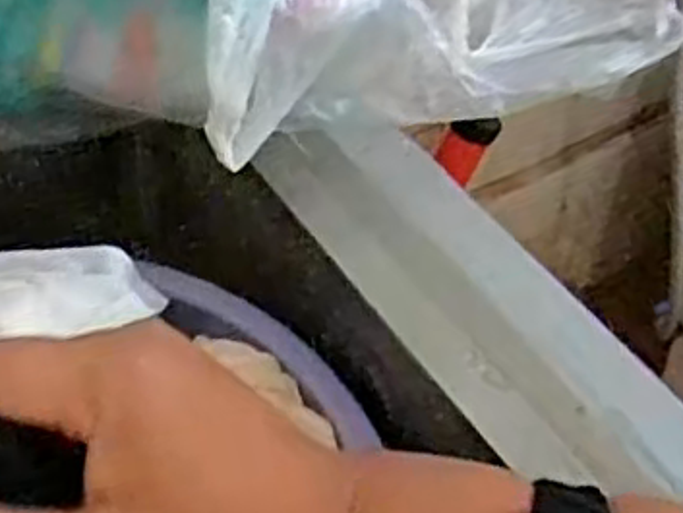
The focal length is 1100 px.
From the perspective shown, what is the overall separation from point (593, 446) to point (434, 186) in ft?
0.473

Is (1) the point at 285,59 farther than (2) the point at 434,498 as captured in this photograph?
Yes

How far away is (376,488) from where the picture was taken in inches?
12.70

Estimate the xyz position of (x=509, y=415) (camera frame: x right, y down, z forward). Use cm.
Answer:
(6.5, 6.1, 44.4)

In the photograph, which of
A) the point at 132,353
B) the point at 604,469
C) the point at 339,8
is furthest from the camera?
the point at 339,8

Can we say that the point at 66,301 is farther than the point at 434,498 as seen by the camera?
Yes

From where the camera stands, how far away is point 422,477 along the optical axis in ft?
1.068

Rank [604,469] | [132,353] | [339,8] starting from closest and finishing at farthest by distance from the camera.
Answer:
1. [132,353]
2. [604,469]
3. [339,8]

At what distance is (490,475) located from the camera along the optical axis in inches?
12.87

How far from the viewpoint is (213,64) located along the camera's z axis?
17.89 inches

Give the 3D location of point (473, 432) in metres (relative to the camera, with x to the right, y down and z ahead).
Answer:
(0.050, 0.068, 0.443)

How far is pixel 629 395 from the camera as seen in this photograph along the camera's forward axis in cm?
45.2

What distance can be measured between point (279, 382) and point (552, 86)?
19.6 centimetres

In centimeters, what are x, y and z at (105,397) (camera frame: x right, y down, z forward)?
(-6.4, 3.9, 29.8)

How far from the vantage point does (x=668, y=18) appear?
58.2 cm

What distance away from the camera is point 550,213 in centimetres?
126.4

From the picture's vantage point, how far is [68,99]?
536mm

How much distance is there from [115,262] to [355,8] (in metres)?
0.165

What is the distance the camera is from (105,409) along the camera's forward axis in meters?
0.298

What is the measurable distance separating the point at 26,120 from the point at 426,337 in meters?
0.234

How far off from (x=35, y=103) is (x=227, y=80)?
5.19 inches

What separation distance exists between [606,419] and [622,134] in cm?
83.5

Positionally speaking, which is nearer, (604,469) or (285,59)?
(604,469)
